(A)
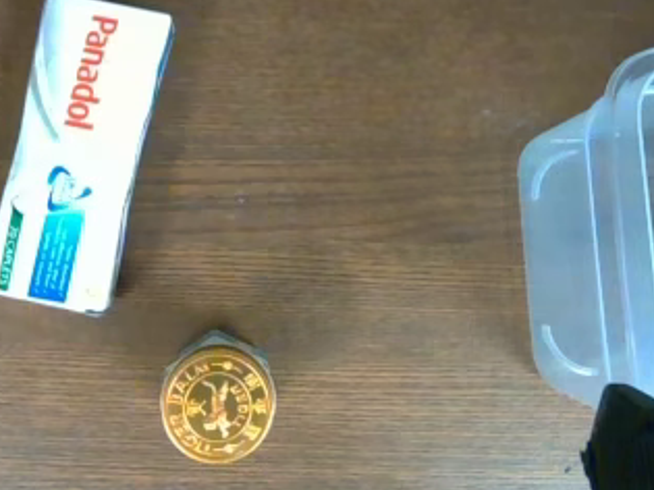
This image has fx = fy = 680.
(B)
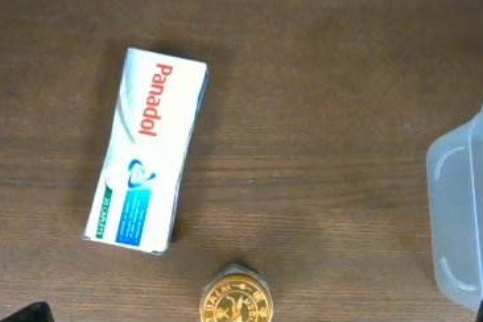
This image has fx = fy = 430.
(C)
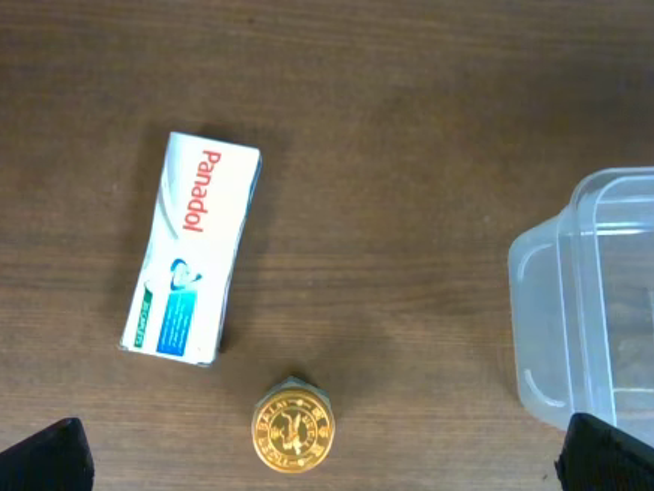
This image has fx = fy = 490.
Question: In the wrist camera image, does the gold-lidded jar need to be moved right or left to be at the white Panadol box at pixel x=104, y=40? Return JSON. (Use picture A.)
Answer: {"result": "left"}

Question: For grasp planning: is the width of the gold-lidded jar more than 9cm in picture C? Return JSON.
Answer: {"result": false}

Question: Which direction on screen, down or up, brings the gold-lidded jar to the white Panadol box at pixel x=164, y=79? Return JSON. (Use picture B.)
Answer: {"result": "up"}

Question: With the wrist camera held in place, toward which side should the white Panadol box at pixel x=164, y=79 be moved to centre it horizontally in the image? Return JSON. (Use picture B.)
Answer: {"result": "right"}

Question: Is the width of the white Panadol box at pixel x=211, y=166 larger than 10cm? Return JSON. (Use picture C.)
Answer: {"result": false}

